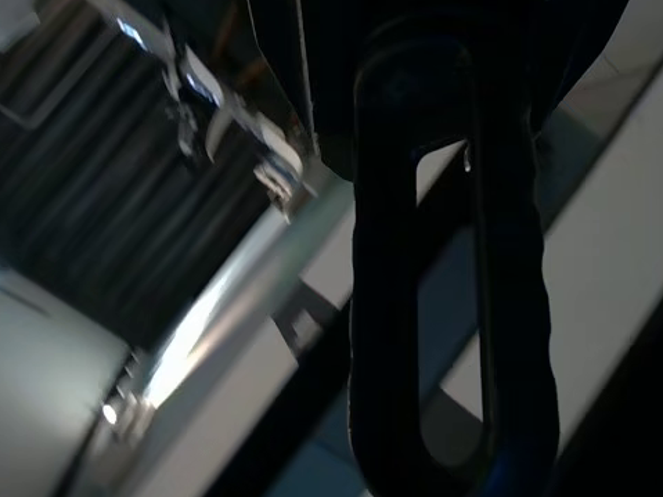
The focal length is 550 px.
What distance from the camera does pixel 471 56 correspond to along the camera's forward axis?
0.206 ft

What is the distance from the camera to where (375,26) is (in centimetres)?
6.6

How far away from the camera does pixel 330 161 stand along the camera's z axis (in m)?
0.083

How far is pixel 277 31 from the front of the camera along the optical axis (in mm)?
67
